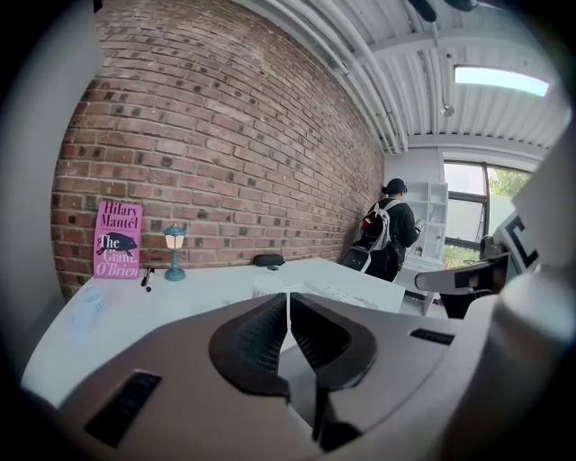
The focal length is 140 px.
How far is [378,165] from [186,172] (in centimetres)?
260.5

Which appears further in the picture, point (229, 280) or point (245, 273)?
point (245, 273)

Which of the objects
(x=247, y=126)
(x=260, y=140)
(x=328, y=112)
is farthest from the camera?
(x=328, y=112)

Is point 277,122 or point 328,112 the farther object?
point 328,112

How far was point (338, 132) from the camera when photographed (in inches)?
40.79

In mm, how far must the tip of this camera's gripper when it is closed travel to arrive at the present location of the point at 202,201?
532

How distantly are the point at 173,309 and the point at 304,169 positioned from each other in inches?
35.49

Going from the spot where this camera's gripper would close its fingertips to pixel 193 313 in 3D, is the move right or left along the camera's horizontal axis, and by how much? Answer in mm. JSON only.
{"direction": "left", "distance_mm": 239}

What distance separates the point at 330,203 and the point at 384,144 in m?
2.238

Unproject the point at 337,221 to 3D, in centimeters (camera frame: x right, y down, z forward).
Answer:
(44.5, -6.7, 117.5)

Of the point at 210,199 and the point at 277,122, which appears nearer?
the point at 210,199

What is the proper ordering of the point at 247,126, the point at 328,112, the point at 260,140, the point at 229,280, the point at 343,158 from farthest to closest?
the point at 343,158
the point at 328,112
the point at 260,140
the point at 247,126
the point at 229,280

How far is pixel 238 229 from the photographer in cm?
60.0

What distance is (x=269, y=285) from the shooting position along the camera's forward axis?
216 mm

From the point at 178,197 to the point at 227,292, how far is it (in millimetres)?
385

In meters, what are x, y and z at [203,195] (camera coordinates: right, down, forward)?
(-0.330, -0.129, 0.481)

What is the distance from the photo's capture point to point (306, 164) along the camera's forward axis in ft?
2.707

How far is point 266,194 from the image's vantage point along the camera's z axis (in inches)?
26.42

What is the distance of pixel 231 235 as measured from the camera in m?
0.584

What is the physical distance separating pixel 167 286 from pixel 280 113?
947 millimetres

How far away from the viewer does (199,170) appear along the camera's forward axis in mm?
452

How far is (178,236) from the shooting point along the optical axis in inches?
14.26

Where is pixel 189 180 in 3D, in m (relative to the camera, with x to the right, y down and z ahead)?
(-0.372, -0.182, 0.436)

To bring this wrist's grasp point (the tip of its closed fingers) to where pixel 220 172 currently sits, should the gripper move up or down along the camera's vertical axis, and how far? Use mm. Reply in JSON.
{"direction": "up", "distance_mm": 287}

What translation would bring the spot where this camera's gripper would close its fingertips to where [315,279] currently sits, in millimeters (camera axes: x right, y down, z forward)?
(123, 185, 493)

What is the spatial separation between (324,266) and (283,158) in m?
0.683

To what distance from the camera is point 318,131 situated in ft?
2.806
